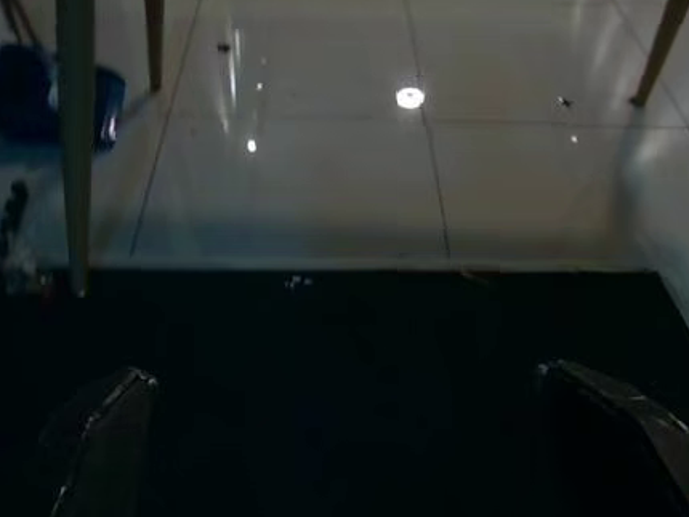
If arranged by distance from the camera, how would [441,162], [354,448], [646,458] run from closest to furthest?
[646,458] → [354,448] → [441,162]

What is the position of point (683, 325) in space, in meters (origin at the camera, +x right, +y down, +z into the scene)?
(0.544, 0.110, 1.090)

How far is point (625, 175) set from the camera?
1343mm

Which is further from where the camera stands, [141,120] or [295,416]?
[141,120]

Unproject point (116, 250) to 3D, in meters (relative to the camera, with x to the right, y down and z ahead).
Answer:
(-0.400, -0.014, 1.137)

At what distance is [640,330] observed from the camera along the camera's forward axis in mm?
1076

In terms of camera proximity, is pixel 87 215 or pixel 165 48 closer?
pixel 87 215

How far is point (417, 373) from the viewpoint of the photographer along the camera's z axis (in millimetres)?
992

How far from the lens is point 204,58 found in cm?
155.5

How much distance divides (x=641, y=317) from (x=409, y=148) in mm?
547

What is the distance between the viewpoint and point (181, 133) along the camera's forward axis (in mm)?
1366

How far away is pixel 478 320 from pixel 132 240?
2.004 ft

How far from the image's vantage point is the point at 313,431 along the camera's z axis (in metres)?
0.92

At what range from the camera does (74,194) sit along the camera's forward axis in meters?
0.93

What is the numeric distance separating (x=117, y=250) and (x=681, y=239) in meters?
1.01

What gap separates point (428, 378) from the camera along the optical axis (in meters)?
0.99

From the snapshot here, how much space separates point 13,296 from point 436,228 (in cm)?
73.8

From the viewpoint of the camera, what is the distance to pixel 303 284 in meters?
1.10

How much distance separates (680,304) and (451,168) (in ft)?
1.56

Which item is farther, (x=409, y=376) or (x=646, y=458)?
(x=409, y=376)

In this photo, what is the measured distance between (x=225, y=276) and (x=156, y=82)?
0.58 meters

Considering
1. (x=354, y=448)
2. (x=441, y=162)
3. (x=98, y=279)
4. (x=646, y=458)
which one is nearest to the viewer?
(x=646, y=458)

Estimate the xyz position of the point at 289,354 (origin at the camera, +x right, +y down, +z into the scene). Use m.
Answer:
(-0.084, 0.147, 1.001)
